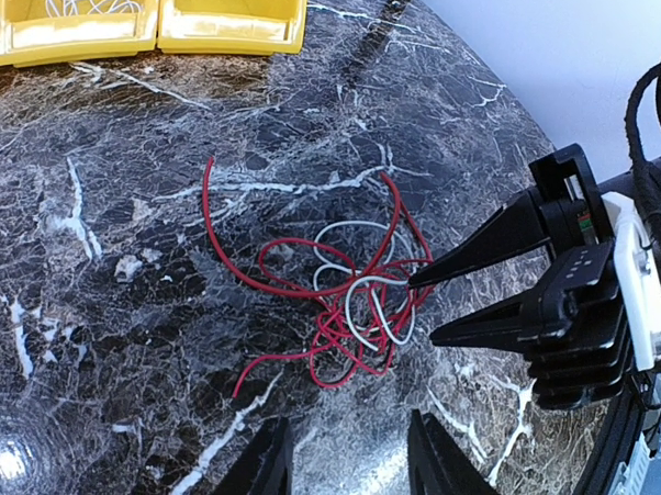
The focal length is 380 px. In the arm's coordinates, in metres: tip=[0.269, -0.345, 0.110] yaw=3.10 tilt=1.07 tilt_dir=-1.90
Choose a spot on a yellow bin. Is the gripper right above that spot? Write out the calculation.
Yellow bin: at (225, 23)
Going straight down, the gripper lands at: (258, 439)
Error right in the image ≈ -0.074 m
Error up in the image ≈ 0.258 m
Image right, in the arm's axes = (cos(yaw), sin(yaw)) = (cos(3.10), sin(3.10)) = (-0.999, 0.042)
Image up, in the arm's axes = (-sin(yaw), cos(yaw)) = (-0.042, -0.999)
Move = error right × image right + error up × image up = -0.074 × (-0.999, 0.042) + 0.258 × (-0.042, -0.999) = (0.063, -0.261) m
Target = tip + move = (0.269, -0.345) + (0.063, -0.261) = (0.332, -0.606) m
Length of the move = √(0.063² + (-0.261)²) = 0.268 m
Lined up (within 0.02 m)? 0.268 ≥ 0.02, so no
